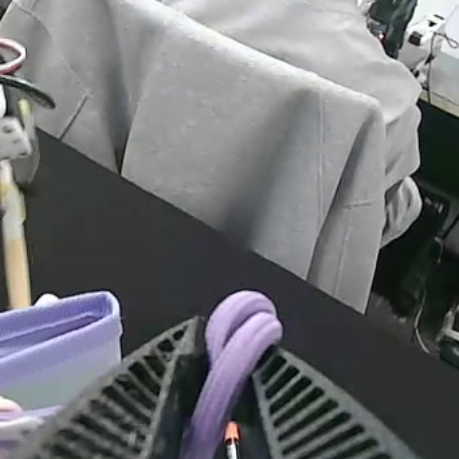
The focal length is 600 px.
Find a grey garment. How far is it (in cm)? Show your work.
Position in the image: (263, 148)
Opposite edges: (11, 6), (384, 215)
Span in the image = √((384 - 11)² + (215 - 6)²) = 428 px
True span ≈ 53.5 cm
Depth = focal length · true span / span in the image = 600 · 53.5 / 428 = 75.0 cm
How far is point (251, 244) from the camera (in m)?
0.79
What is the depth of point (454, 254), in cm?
212.6
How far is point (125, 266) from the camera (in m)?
0.59
